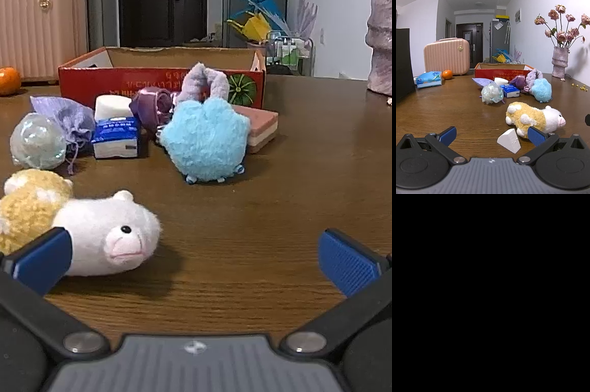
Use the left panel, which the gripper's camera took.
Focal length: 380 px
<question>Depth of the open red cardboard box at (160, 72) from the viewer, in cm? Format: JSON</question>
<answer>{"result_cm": 56.1}</answer>
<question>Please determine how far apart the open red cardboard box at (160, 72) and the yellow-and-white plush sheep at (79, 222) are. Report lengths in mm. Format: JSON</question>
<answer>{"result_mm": 364}</answer>
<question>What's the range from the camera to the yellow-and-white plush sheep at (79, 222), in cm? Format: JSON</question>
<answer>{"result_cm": 23.2}</answer>
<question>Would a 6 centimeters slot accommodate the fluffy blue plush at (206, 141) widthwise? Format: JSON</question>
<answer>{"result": false}</answer>
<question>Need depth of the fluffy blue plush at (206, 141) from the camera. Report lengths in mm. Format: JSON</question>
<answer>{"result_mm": 370}</answer>
